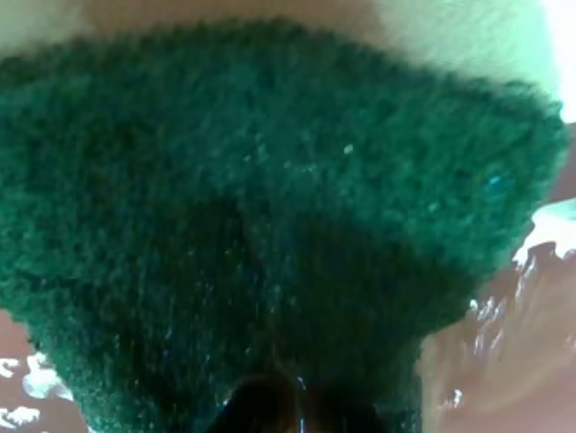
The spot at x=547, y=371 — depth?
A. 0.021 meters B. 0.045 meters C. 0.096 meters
C. 0.096 meters
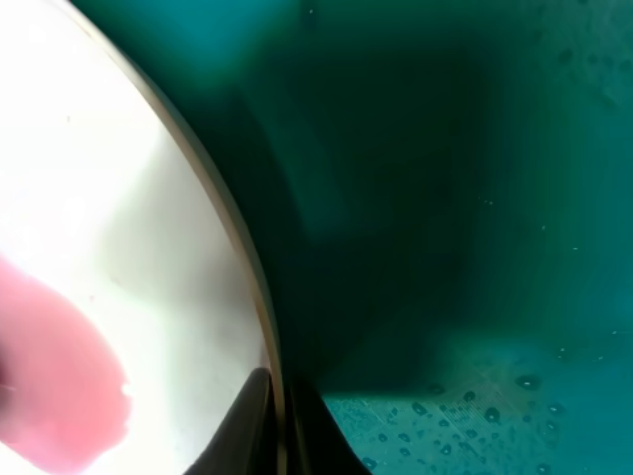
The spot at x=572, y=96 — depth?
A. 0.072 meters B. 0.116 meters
A. 0.072 meters
